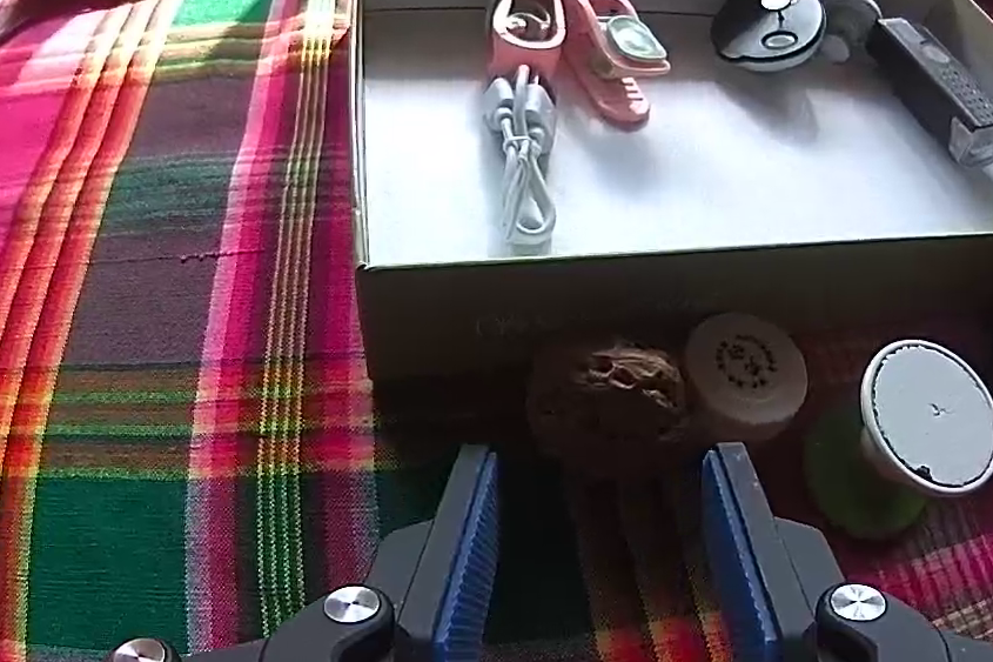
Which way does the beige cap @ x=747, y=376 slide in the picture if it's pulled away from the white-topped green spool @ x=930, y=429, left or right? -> left
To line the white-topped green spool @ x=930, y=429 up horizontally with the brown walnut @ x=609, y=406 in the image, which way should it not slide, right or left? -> right
